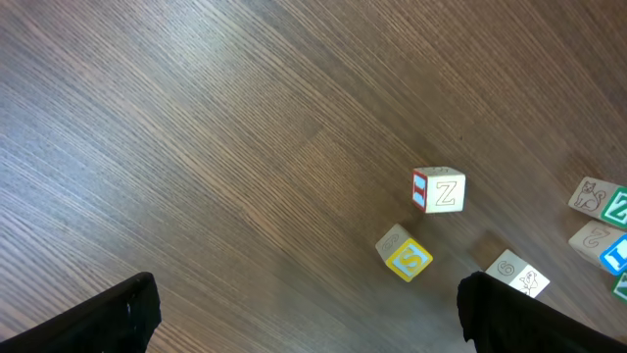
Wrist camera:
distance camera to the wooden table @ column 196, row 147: 9.8 inches
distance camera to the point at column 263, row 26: 9.2 inches
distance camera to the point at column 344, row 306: 11.6 inches
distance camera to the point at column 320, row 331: 11.8 inches
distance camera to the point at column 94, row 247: 10.3 inches
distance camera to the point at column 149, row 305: 3.6 inches
